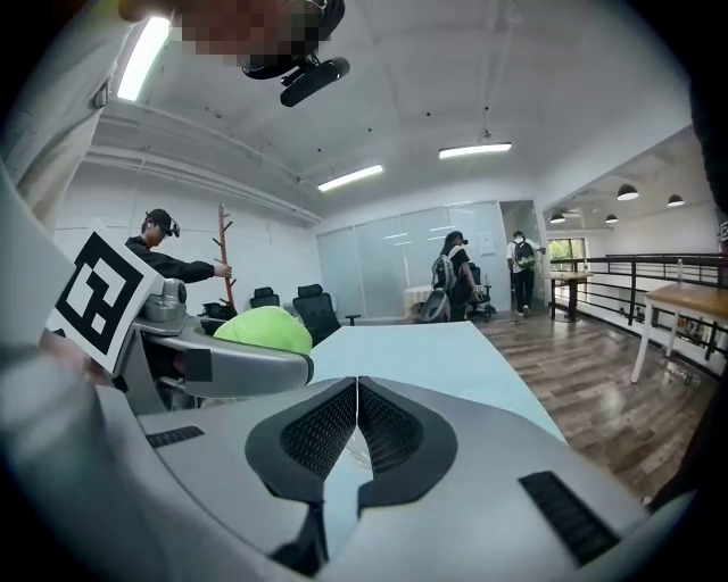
Check which of the surface at <327, 198> and the surface at <279, 250> is farther from the camera. the surface at <327, 198>
Check which of the surface at <366, 233> and the surface at <486, 262> is farther from the camera. the surface at <366, 233>
what's the real distance the surface at <279, 250> to the surface at <414, 190> 3.09 m
What's the as-the-crow-flies distance from the surface at <447, 217> to the surface at <327, 198>? 2.84 m
